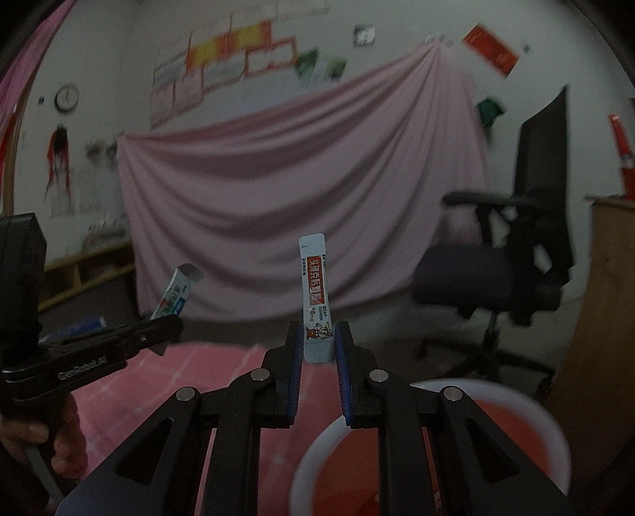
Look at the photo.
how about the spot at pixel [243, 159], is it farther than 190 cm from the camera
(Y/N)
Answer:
N
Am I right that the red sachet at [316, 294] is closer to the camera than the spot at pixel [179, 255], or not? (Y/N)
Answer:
Y
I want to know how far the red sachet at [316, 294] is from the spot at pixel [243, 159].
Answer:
about 102.1 cm
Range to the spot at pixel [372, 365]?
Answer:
about 8.6 cm
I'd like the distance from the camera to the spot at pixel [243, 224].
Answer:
about 102.6 cm
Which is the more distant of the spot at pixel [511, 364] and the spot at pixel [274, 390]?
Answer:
the spot at pixel [511, 364]
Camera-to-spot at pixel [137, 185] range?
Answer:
about 101.8 cm
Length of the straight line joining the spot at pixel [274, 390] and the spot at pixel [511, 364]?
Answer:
about 90.5 cm
